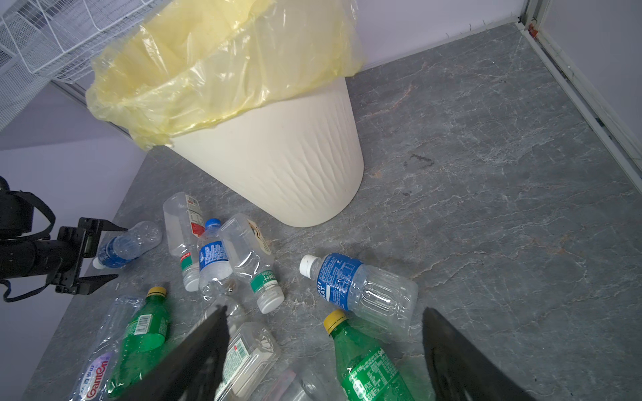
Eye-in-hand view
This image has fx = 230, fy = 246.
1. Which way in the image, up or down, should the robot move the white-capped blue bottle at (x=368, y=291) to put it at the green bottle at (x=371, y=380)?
Down
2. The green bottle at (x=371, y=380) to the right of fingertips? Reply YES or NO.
YES
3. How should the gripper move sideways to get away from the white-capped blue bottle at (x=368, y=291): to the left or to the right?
Left
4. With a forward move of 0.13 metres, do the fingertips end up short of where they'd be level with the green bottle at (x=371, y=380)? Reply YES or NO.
NO
